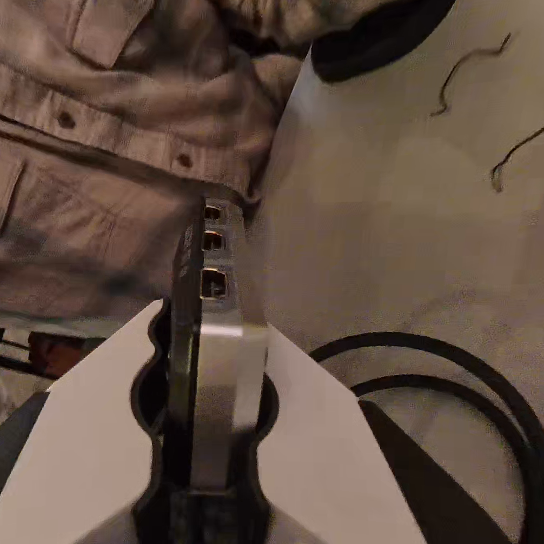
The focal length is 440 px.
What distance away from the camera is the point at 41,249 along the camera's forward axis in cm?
32.1

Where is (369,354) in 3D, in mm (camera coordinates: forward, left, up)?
(282, -59, -55)

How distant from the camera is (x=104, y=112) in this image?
34.6 cm

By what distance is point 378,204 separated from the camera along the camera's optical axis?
1.089ft

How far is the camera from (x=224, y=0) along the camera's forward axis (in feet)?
1.32

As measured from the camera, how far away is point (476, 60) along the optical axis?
331mm

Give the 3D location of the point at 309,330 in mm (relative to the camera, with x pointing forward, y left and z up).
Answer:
(322, -24, -46)

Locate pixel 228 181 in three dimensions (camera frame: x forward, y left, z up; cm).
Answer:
(38.5, 4.0, 7.1)

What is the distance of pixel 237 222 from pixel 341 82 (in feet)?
1.06

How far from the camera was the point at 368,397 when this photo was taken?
269mm

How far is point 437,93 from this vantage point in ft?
1.12

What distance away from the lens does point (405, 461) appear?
0.08 metres

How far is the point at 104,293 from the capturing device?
0.36m
